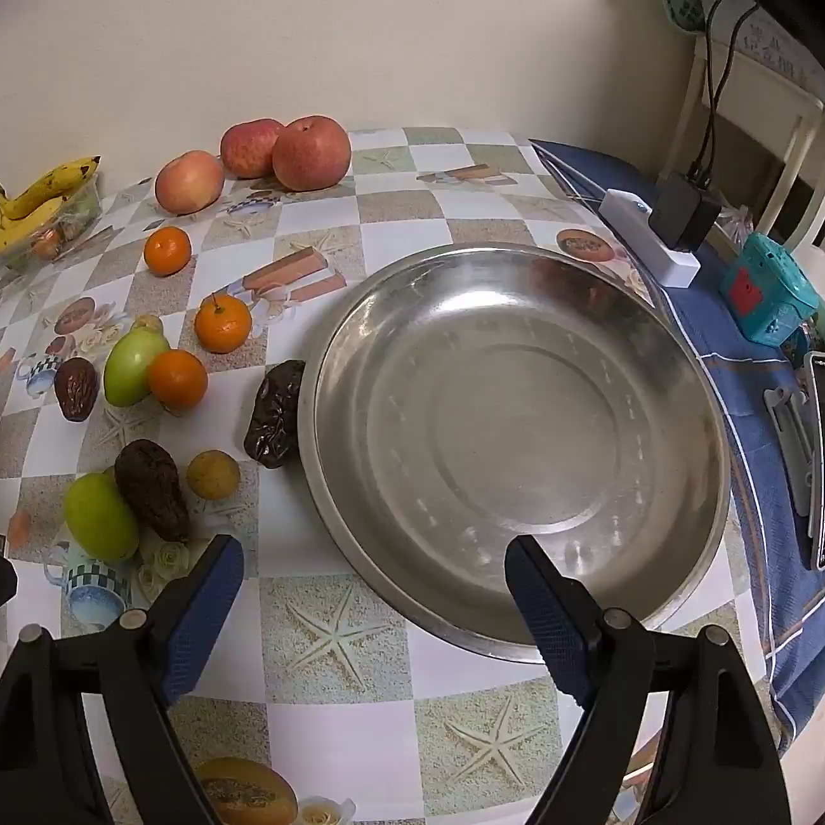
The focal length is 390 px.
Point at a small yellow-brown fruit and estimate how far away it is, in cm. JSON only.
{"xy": [213, 475], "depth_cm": 17.6}
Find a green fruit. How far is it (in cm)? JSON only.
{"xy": [102, 516], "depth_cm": 15.5}
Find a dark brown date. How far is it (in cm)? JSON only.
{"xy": [153, 490], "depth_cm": 17.0}
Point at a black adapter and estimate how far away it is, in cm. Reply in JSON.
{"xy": [669, 223], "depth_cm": 22.2}
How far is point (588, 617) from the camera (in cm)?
7.1
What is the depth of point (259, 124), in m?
0.305
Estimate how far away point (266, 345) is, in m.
0.235
